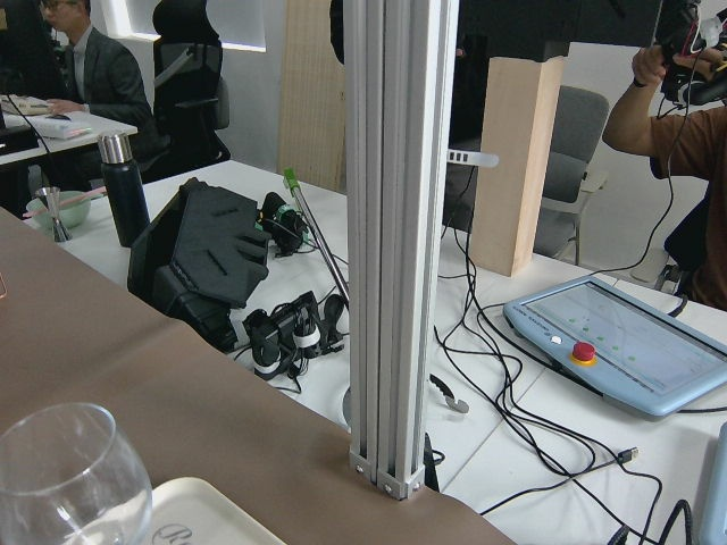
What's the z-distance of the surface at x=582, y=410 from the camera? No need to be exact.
0.71 meters
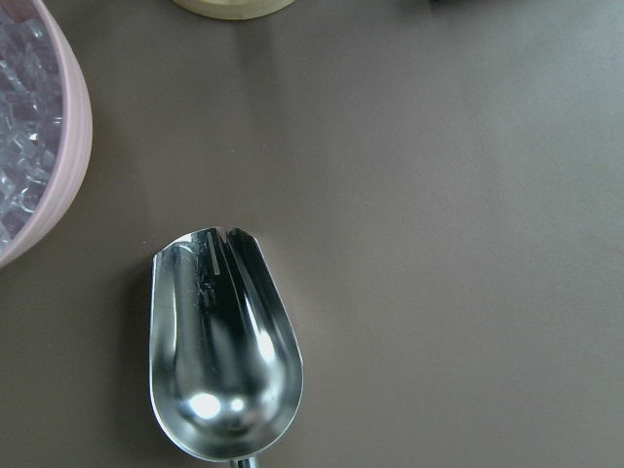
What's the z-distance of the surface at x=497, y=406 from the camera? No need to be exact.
0.33 meters
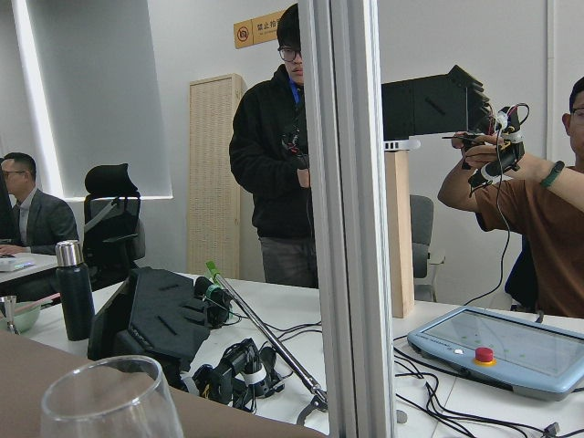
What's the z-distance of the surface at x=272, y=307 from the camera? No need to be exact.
1.16 meters
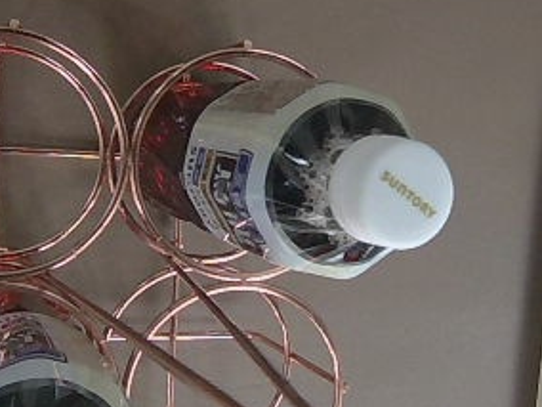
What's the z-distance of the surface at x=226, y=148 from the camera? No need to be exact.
0.31 meters
